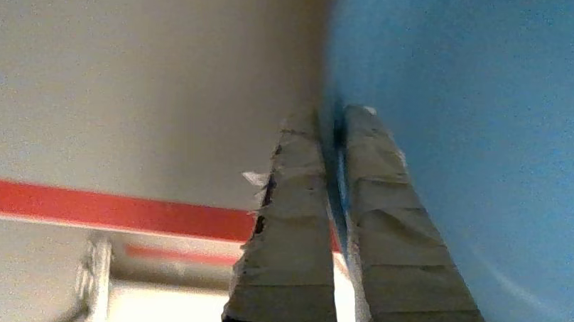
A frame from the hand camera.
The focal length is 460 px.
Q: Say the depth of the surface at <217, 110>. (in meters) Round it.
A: The depth is 0.13 m.
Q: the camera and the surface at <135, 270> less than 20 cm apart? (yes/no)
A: No.
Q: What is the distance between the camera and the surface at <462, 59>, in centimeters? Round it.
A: Roughly 15 cm from the viewpoint.
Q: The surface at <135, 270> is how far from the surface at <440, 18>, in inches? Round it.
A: Around 18 in.
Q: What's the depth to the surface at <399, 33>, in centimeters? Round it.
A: Looks like 15 cm.
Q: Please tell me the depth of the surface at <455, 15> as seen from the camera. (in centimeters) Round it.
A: Roughly 15 cm.
